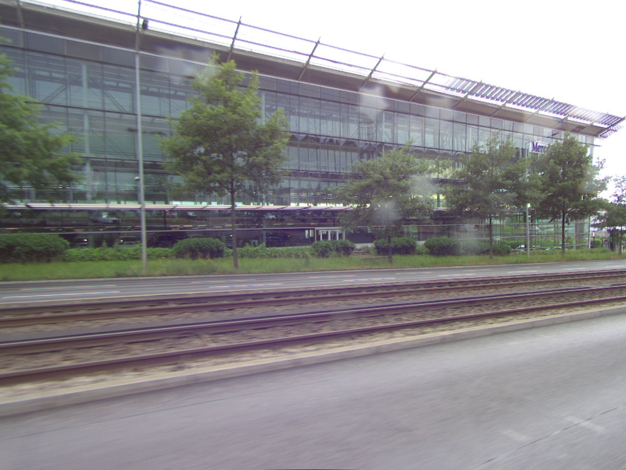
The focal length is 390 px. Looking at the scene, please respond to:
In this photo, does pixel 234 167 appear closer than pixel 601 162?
Yes

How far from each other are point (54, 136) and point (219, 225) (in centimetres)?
1867

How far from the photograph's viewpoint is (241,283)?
46.3ft

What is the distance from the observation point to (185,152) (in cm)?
2064

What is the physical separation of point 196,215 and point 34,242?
29579 millimetres

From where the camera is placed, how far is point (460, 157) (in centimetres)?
3476

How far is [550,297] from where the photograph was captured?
1091 cm

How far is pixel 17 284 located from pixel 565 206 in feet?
149

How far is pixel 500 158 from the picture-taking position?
3353 cm

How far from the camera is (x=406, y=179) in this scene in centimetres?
2522

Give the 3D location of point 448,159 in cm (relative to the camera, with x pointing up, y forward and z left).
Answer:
(490, 2595, -915)

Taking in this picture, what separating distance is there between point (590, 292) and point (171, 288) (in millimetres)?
13371

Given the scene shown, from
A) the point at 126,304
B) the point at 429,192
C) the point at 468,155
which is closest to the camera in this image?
the point at 126,304

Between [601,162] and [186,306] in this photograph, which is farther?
[601,162]

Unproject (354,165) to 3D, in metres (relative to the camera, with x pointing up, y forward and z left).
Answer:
(5.06, 29.16, -3.16)

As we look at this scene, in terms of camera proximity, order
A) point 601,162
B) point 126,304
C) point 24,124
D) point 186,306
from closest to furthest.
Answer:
point 186,306 → point 126,304 → point 24,124 → point 601,162

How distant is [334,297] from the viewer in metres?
10.2

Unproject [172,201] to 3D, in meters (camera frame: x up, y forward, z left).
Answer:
(2.65, 31.58, 11.52)

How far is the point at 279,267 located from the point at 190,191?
6624 mm

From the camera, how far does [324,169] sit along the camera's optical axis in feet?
136

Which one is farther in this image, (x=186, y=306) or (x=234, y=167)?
(x=234, y=167)

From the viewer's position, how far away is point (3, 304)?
27.9ft

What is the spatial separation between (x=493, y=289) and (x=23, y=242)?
25.0 meters
